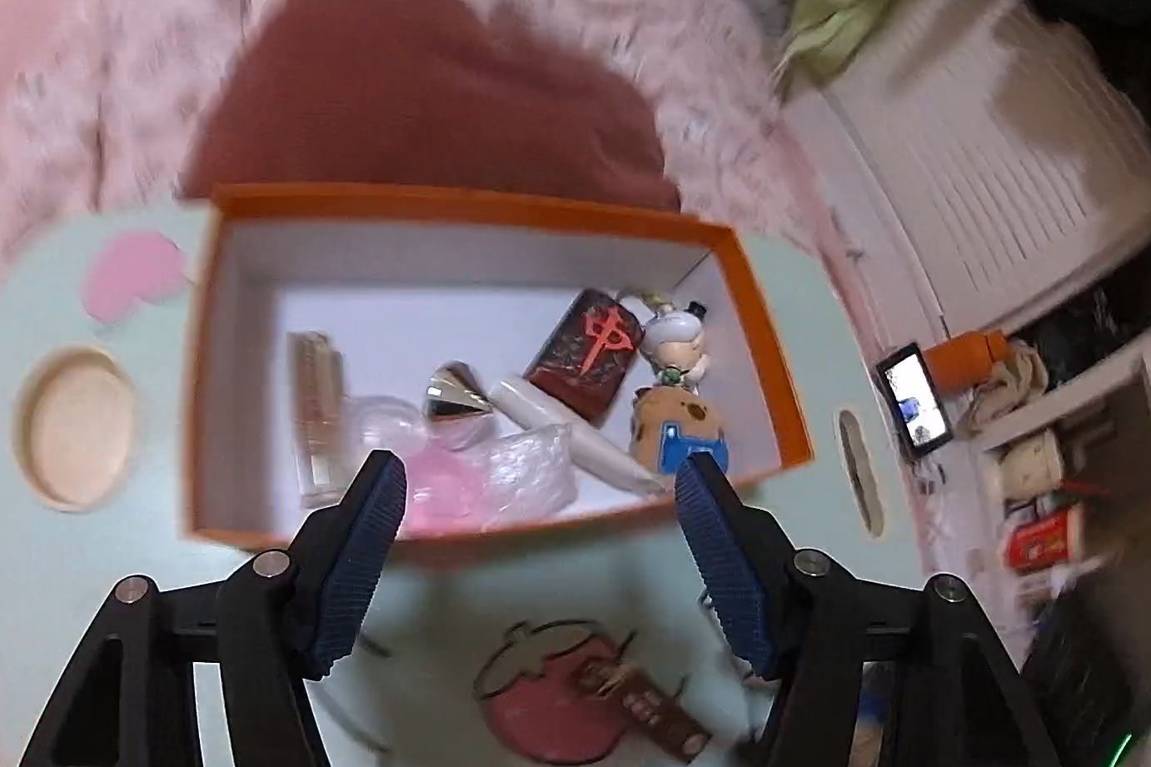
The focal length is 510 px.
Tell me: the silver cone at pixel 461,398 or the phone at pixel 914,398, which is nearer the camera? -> the silver cone
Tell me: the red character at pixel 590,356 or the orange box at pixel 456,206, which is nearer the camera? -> the orange box
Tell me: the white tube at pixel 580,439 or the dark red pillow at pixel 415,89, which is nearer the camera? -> the white tube
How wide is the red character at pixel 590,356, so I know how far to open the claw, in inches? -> 1.5 inches
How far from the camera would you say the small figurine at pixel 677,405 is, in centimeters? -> 23.2 centimeters
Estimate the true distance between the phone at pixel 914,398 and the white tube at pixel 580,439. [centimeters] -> 60.6 centimeters
